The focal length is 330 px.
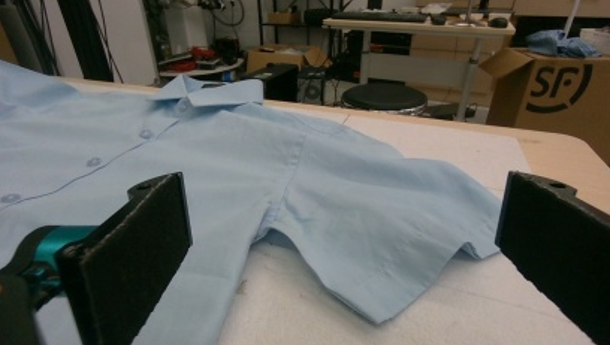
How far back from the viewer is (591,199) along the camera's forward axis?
0.30 meters

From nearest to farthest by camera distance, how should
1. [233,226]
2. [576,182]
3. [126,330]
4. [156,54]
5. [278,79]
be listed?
[126,330] → [233,226] → [576,182] → [278,79] → [156,54]

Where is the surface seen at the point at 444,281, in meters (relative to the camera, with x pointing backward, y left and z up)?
(-0.192, -0.083, -0.065)

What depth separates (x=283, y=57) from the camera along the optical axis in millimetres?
2645

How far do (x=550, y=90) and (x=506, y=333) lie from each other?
61.35 inches

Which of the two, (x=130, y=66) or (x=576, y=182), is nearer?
(x=576, y=182)

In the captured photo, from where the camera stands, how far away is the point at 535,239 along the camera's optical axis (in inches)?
3.21

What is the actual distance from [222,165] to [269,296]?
15.7 centimetres

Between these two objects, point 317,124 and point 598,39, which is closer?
point 317,124

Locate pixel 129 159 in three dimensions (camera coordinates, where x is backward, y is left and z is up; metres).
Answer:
(-0.320, 0.173, 0.013)

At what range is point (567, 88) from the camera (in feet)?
4.35

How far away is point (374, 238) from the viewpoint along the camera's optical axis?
0.683ft

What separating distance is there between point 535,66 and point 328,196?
57.81 inches

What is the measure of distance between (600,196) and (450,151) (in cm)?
13.9

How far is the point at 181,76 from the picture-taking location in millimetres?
486

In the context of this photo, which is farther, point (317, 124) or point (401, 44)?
point (401, 44)

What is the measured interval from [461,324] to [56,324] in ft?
0.67

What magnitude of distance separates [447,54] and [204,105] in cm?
226.5

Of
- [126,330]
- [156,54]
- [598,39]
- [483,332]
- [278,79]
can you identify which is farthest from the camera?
[156,54]

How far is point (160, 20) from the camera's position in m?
2.86

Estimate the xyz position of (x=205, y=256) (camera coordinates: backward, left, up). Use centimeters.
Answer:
(-19.6, 6.0, -5.0)

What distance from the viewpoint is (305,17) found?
2957mm

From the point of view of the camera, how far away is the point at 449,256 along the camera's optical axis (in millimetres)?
182
